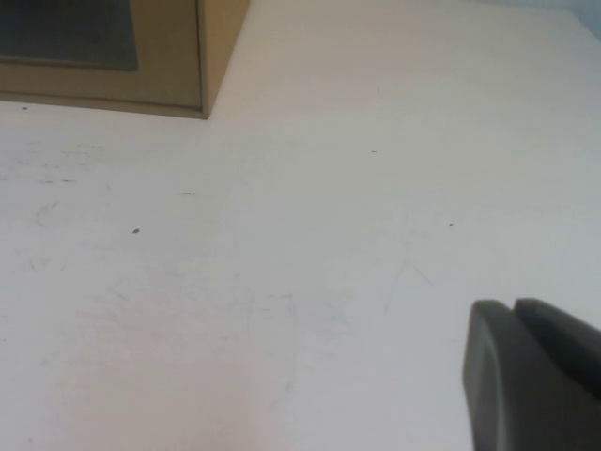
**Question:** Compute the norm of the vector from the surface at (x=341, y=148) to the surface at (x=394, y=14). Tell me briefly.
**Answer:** About 29.2 cm apart.

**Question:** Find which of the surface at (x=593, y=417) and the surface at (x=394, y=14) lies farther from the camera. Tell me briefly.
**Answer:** The surface at (x=394, y=14) is further away.

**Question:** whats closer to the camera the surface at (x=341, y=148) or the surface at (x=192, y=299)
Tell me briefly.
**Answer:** Closer: the surface at (x=192, y=299)

